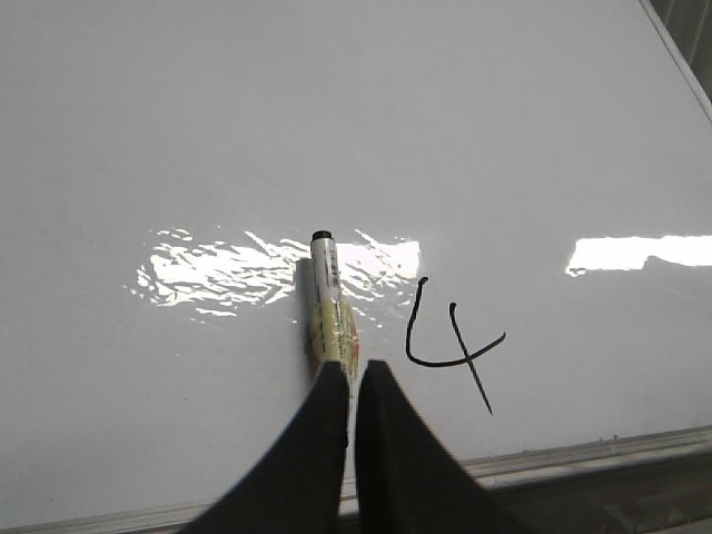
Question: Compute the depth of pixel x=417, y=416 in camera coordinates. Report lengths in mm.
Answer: approximately 108 millimeters

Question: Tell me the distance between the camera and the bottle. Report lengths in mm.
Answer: not in the image

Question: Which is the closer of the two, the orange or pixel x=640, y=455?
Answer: orange not found

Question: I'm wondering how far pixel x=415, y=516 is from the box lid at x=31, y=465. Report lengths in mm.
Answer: not in view

